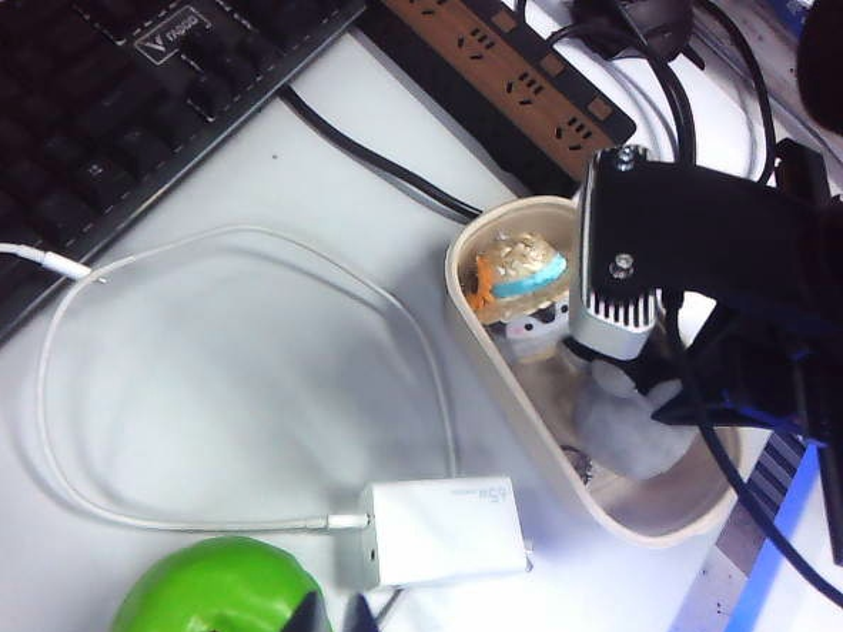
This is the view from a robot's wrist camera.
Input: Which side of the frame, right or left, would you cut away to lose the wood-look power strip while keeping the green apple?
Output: right
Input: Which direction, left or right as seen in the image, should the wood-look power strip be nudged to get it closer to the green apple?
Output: left
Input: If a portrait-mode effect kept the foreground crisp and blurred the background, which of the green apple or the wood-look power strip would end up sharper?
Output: the green apple
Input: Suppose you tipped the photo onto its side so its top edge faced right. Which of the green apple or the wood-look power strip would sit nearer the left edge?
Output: the green apple
